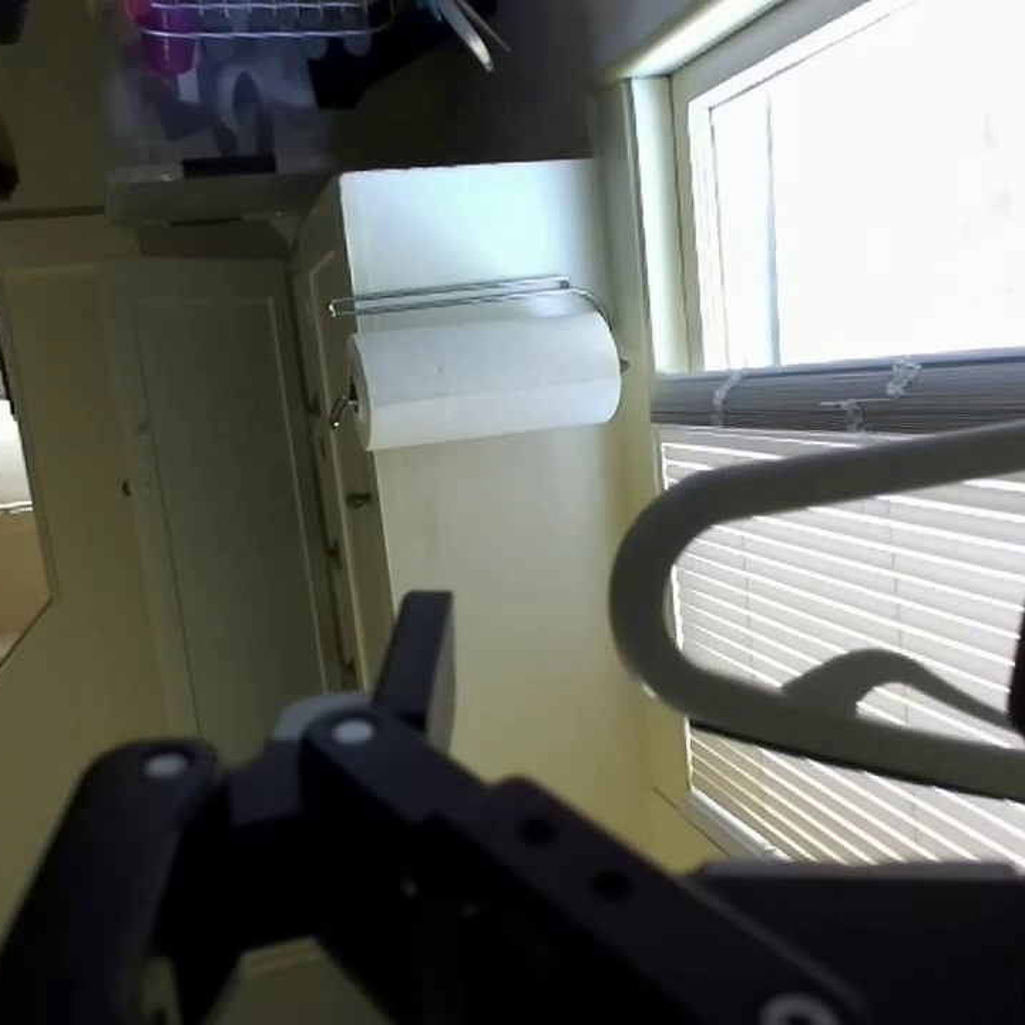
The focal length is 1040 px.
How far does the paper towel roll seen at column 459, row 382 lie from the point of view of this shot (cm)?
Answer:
I'd say 114.7 centimetres.
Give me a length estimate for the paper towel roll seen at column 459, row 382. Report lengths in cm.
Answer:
Probably 30.1 centimetres.
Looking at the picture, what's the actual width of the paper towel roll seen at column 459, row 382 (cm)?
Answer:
Close to 12.8 centimetres.
